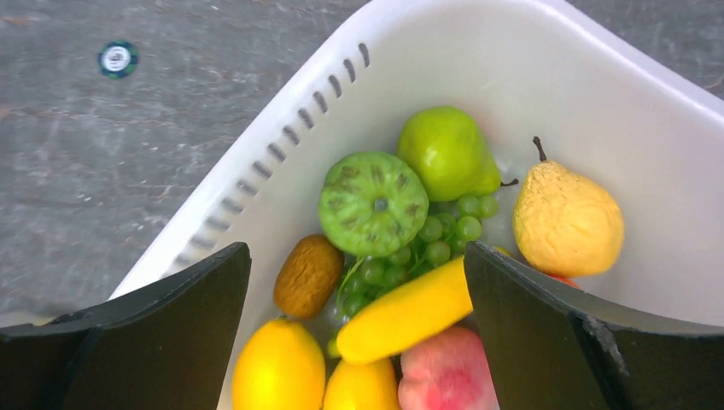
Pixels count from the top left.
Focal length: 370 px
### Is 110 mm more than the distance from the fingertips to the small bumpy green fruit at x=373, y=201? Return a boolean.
True

